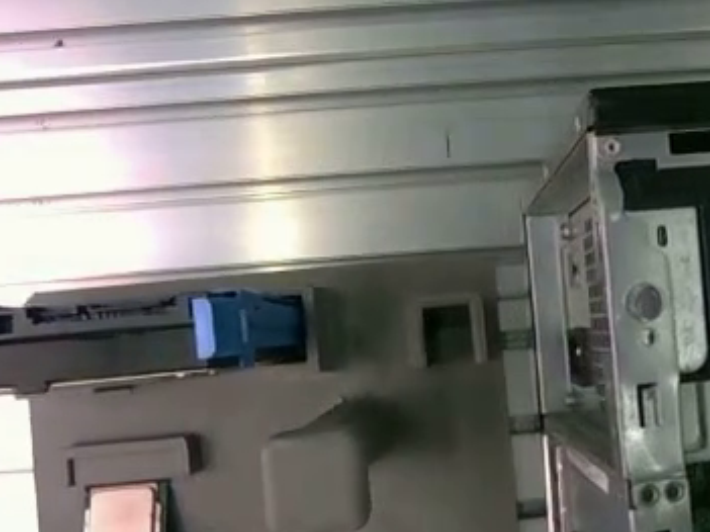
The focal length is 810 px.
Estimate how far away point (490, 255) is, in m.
0.38
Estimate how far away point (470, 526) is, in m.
0.37
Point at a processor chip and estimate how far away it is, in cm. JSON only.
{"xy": [124, 514], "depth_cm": 35.5}
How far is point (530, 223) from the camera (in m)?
0.37
